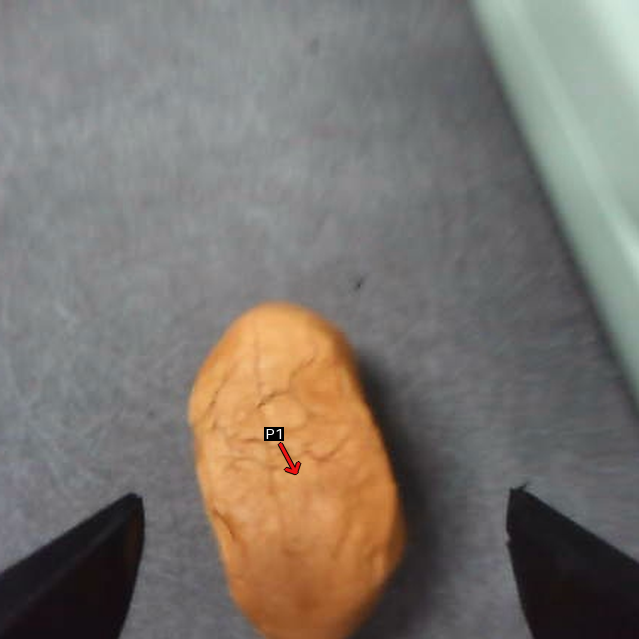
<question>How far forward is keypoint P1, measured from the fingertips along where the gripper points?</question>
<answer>39mm</answer>
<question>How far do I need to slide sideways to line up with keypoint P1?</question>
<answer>left by 8mm</answer>
